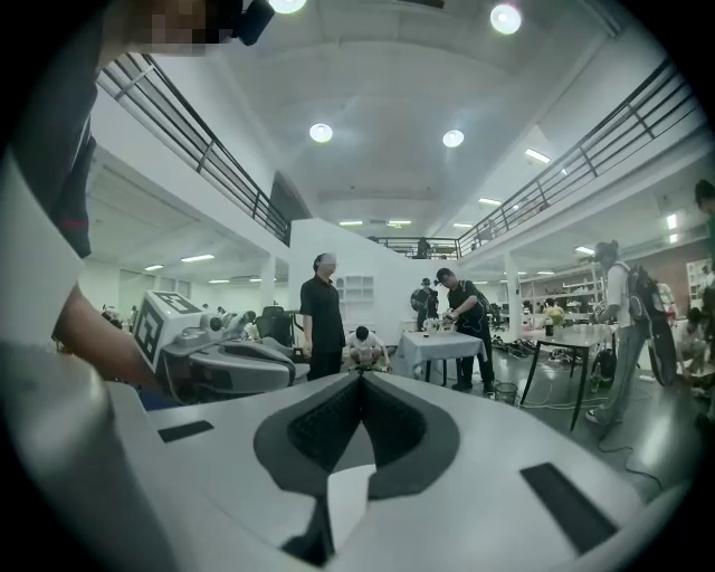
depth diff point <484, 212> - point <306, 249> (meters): 2.50
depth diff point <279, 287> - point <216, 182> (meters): 4.59
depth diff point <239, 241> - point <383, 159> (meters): -1.77
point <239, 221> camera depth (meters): 2.83
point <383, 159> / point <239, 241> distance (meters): 5.12
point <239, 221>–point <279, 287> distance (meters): 4.40
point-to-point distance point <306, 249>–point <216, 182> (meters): 2.86
